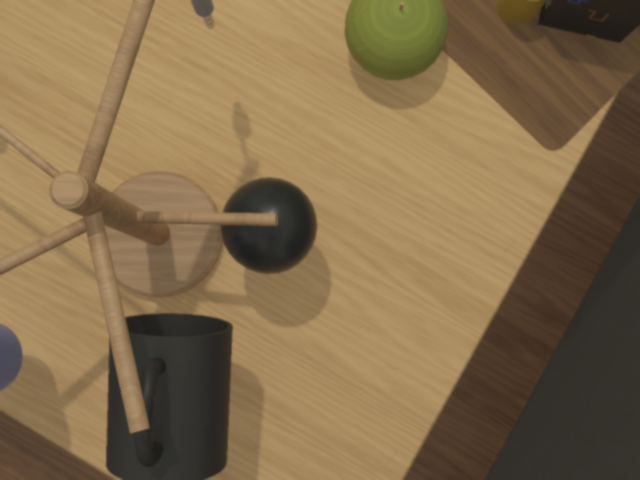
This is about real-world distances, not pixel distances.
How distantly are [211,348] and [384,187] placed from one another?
223 millimetres

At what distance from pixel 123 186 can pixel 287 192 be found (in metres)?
0.17

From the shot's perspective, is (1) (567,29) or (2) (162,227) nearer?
(2) (162,227)

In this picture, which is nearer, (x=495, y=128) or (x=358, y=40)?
(x=358, y=40)

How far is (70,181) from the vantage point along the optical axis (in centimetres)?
38.6

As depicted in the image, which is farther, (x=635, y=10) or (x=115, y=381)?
(x=635, y=10)

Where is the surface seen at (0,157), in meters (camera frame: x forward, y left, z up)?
(0.618, 0.259, 0.067)

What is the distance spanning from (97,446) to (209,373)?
19.1 centimetres

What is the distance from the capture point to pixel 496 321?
4.696ft

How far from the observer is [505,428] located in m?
1.41

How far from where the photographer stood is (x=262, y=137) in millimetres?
619

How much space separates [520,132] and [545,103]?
31mm

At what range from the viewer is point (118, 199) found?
0.45 metres

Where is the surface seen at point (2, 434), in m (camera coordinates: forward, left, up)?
(1.413, 0.588, -0.360)

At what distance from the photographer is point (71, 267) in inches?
23.99

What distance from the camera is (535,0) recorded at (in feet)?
1.89

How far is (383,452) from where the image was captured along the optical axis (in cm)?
59.5
